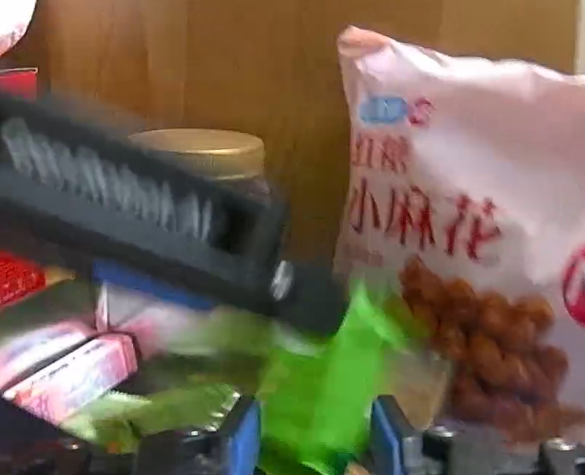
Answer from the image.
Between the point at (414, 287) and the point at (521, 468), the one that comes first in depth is the point at (521, 468).
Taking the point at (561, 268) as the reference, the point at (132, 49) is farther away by 14.9cm.
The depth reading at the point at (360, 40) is 31.8cm.
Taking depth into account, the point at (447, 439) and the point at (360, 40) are 27.5cm apart.
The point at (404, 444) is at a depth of 10.1cm.
